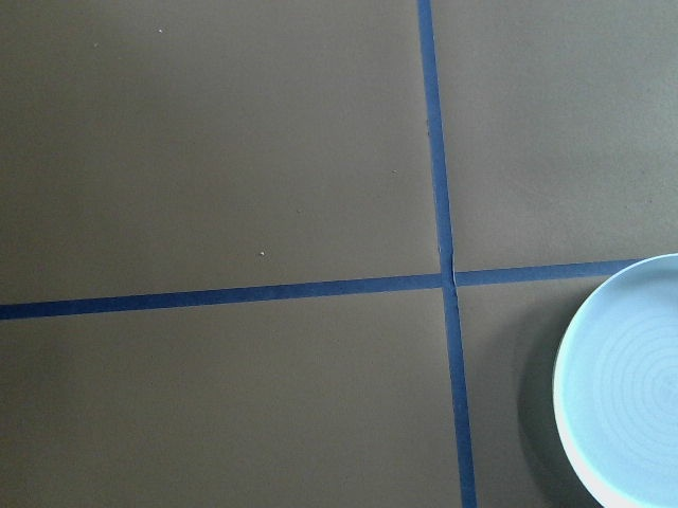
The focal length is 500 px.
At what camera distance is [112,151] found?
0.35m

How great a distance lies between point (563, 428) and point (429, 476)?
93 mm

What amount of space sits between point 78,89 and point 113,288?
0.15 m

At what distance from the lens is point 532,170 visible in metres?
0.35

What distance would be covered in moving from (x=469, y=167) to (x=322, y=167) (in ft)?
0.34

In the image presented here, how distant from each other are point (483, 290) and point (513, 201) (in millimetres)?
67

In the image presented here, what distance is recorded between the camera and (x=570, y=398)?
0.33 meters

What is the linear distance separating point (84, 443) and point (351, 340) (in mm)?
190

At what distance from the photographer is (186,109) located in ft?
1.17

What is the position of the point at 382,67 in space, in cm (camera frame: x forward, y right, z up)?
(36.0, 3.2, 14.2)

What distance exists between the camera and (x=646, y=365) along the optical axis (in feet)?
1.10

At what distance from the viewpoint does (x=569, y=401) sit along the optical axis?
1.086 ft

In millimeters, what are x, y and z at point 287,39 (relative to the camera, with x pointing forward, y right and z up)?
(361, -37, 162)

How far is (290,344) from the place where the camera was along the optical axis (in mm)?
340

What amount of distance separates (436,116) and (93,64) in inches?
9.82

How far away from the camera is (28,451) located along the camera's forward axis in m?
0.33

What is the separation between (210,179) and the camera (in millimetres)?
351

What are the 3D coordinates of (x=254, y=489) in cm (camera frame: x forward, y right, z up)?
(33.0, -5.6, -15.0)
